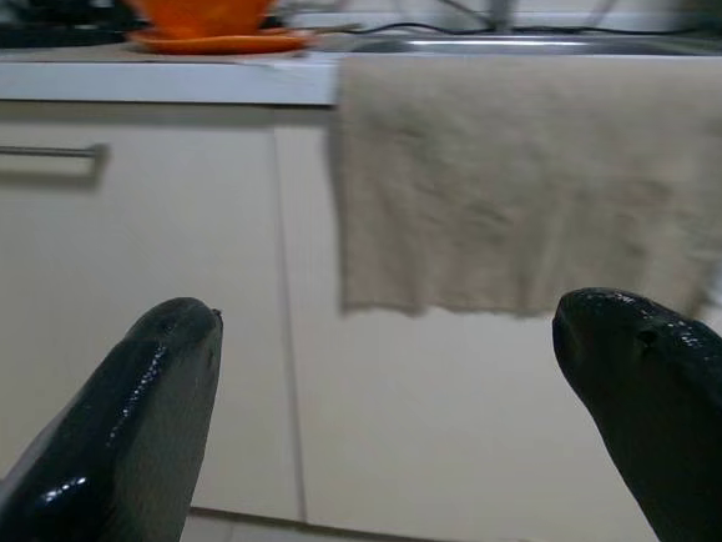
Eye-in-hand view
what depth is the surface at (273, 405) at
In cm, please. Use a full sentence.

Measured from the camera, the surface at (273, 405) is 69.5 cm away.

how far is the surface at (273, 405) from the surface at (498, 334) in real life
In cm, please. Use a full sentence.

The segment joining the surface at (498, 334) and the surface at (273, 405) has a length of 32.3 cm.

From the camera's point of view, which is nearer: the surface at (627, 20) or the surface at (601, 291)? Use a full sentence.

Of the surface at (627, 20) and the surface at (601, 291), the camera is closer to the surface at (601, 291).

depth check: the surface at (498, 334) vs the surface at (192, 376), which is farther
Use a full sentence.

Comparing how far the surface at (498, 334) and the surface at (192, 376) are from the camera, the farther is the surface at (498, 334).

